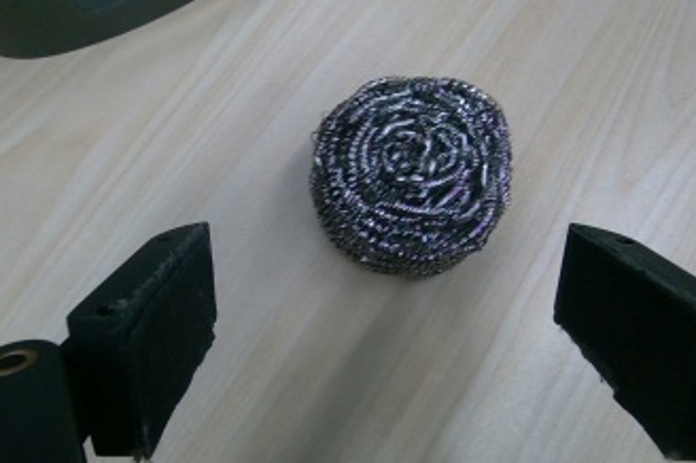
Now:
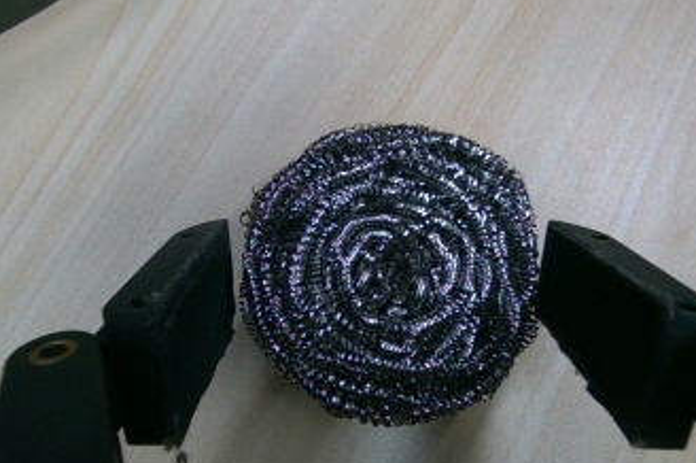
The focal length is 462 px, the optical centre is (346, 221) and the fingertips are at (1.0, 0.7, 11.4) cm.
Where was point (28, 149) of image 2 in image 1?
[152, 103]
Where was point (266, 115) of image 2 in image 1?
[324, 88]
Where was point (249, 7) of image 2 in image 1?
[315, 17]
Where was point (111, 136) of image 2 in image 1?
[212, 96]
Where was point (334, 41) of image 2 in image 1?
[375, 42]
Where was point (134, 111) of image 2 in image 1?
[230, 81]
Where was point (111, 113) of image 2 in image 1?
[213, 81]
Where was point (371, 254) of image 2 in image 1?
[401, 144]
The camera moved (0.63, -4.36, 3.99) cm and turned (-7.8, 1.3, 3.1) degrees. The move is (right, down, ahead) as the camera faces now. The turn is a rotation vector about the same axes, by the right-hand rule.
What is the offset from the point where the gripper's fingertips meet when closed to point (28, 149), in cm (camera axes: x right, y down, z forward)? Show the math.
Same point in image 1: (152, 103)
Lens distortion: small
Without the rotation = (152, 103) rotated by (7.8, -1.3, -3.1) degrees = (122, 43)
Shift in y = 43 - 149 = -106 px
Pixels from centre = 43 - 221 = -178 px
Depth = (focal length · move down - pixels from centre · move ahead) / shift = (462 · (-4.36) - (-178) · 3.99) / (-106) = (-2014.32 - (-710.22)) / (-106) = -1304.1 / (-106) = 12.3 cm
Right of the camera = (x - centre x) · depth / focal length = (28 - 346) · 12.3 / 462 = -8.5 cm
Down from the camera = (y - centre y) · depth / focal length = (149 - 221) · 12.3 / 462 = -1.9 cm
From the fingertips = (right, down, depth) - fingertips = (-8.5, -1.9, 12.3) - (1.0, 0.7, 11.4) = (-9.5, -2.6, 0.9) cm
Is that point where the fingertips would close? no
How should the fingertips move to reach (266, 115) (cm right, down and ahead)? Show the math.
Same point in image 1: (324, 88)
Lens distortion: small
Without the rotation = (324, 88) rotated by (7.8, -1.3, -3.1) degrees = (303, 18)
Shift in y = 18 - 115 = -97 px
Pixels from centre = 18 - 221 = -203 px
Depth = (focal length · move down - pixels from centre · move ahead) / shift = (462 · (-4.36) - (-203) · 3.99) / (-97) = (-2014.32 - (-809.97)) / (-97) = -1204.35 / (-97) = 12.4 cm
Right of the camera = (x - centre x) · depth / focal length = (266 - 346) · 12.4 / 462 = -2.1 cm
Down from the camera = (y - centre y) · depth / focal length = (115 - 221) · 12.4 / 462 = -2.8 cm
From the fingertips = (right, down, depth) - fingertips = (-2.1, -2.8, 12.4) - (1.0, 0.7, 11.4) = (-3.1, -3.5, 1.0) cm
Is that point where the fingertips would close? no
